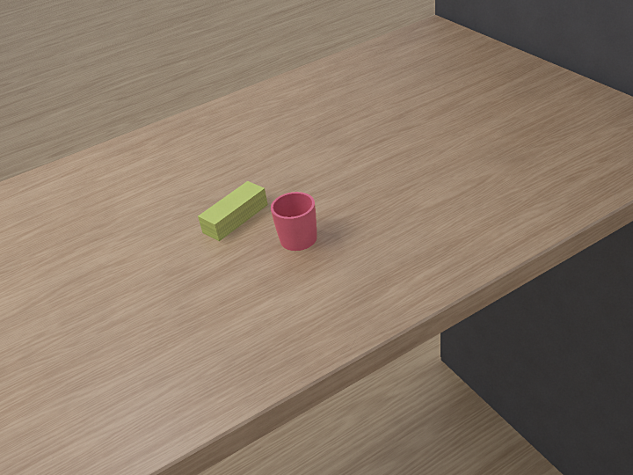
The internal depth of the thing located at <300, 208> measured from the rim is 35 millimetres.
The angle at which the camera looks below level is 39°.
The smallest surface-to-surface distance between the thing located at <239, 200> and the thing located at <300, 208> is 48 millimetres.
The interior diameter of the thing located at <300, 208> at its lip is 39 millimetres.
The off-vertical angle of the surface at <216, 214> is 90°.
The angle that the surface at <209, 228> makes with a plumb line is 0°.
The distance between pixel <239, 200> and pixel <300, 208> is 72 millimetres.
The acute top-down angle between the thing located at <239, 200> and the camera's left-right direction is 49°.
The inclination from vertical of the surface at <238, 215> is 0°.
